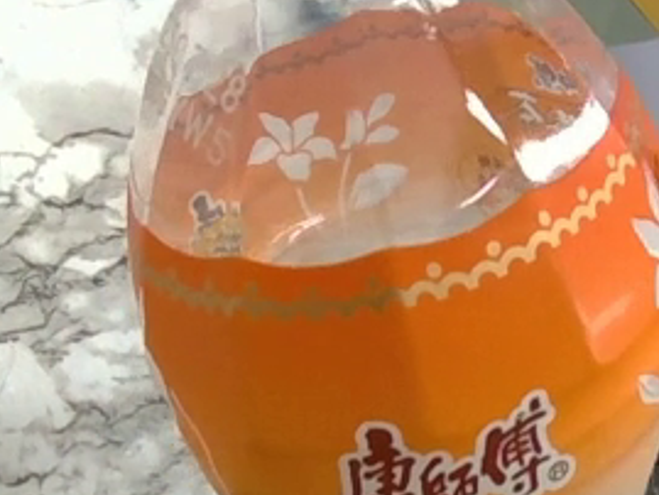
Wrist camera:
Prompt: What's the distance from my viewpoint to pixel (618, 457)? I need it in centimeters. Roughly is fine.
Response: Maybe 10 cm.

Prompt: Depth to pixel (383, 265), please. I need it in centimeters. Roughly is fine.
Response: Close to 9 cm.

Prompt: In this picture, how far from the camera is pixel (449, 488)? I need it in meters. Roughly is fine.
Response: About 0.10 m.

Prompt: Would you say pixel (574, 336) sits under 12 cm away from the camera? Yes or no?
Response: yes

